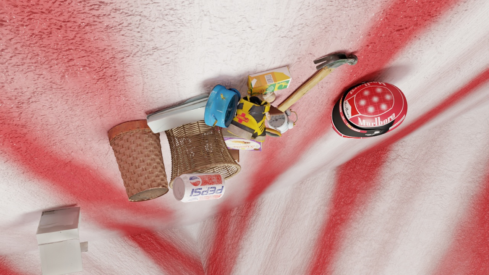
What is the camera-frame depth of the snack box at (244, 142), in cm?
129.4
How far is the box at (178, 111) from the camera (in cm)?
101.8
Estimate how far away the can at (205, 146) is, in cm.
131.9
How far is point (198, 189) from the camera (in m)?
0.95
